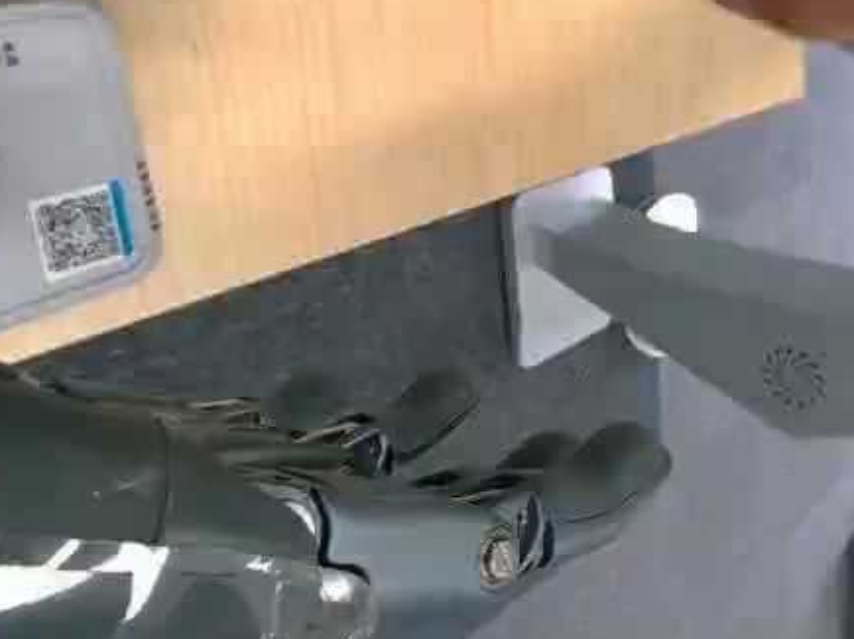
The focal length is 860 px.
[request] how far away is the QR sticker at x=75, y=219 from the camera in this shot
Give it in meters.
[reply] Approx. 0.231m.
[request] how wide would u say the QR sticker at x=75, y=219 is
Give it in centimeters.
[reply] Approx. 2.2cm.
